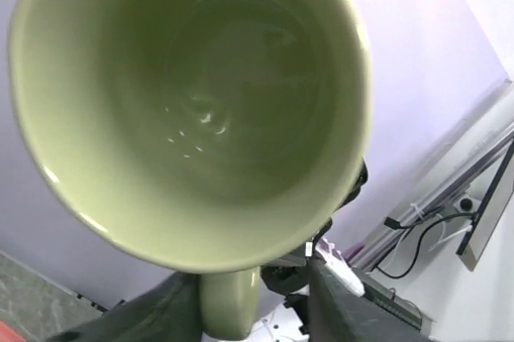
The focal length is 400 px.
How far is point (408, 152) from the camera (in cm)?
82.0
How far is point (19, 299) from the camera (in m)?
0.625
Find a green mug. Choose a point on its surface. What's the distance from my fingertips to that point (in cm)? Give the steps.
Where the fingertips would meet: pixel (257, 266), depth ≈ 14.9 cm
Green mug: pixel (192, 108), depth ≈ 15.5 cm
Forward = object depth - fingertip depth = 15.5 - 14.9 = 0.6 cm
Right of the fingertips ≈ -2.6 cm
Down from the fingertips ≈ -6.1 cm
Distance = √(forward² + right² + down²) = √(0.6² + (-2.6)² + (-6.1)²) = 6.7 cm
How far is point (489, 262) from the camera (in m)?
0.977
